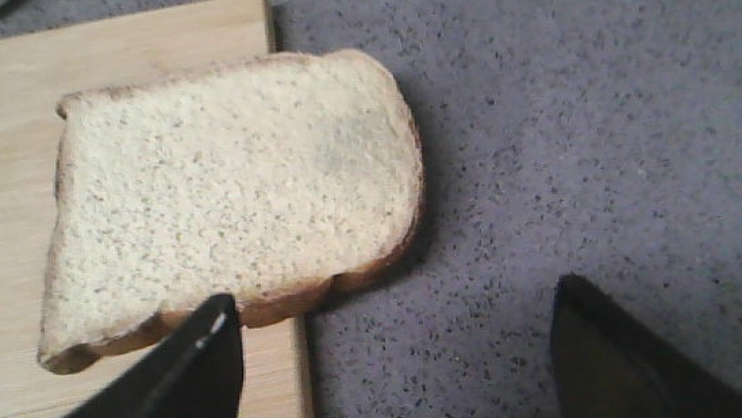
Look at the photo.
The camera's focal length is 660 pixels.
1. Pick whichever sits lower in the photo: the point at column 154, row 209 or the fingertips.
The fingertips.
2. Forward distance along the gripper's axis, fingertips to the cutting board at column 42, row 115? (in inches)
7 inches.
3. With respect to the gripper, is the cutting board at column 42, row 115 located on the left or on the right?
Left.
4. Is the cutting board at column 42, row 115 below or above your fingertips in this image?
Above.
